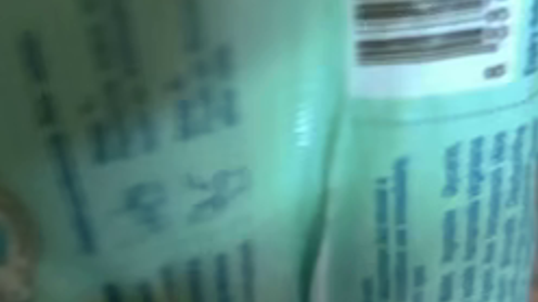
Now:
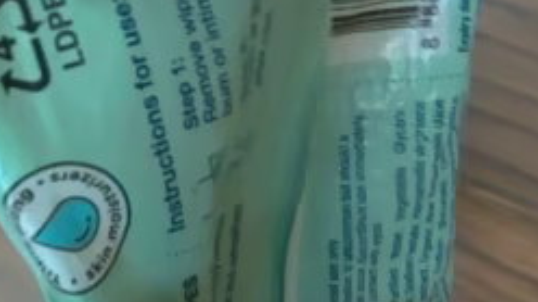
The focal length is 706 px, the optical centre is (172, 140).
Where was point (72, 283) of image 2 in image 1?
moved
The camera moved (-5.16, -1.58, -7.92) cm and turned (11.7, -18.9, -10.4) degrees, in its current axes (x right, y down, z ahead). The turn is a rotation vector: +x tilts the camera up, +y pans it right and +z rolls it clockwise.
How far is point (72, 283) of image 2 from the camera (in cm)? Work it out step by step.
Same point in image 1: it moved, so can't triangulate
Depth by eye ≈ 7.1 cm
